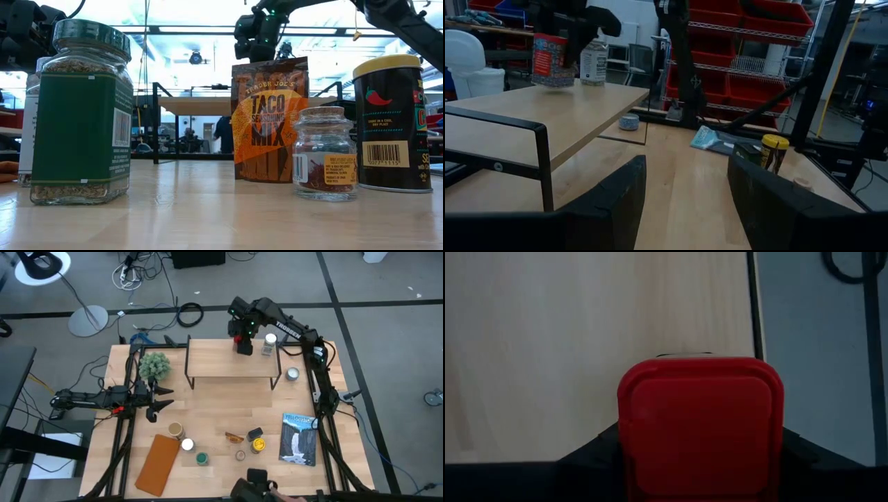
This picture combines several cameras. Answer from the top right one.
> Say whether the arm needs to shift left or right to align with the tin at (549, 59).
Left
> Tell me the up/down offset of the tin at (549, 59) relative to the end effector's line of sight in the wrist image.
3.6 centimeters up
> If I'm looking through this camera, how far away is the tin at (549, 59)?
Approximately 35.1 centimeters
